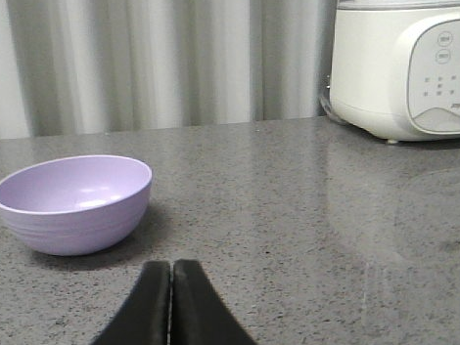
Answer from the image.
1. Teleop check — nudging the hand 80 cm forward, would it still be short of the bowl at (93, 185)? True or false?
False
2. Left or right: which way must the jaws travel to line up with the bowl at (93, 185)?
left
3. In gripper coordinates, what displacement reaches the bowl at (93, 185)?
Left by 7.4 cm / down by 10.8 cm / forward by 33.7 cm
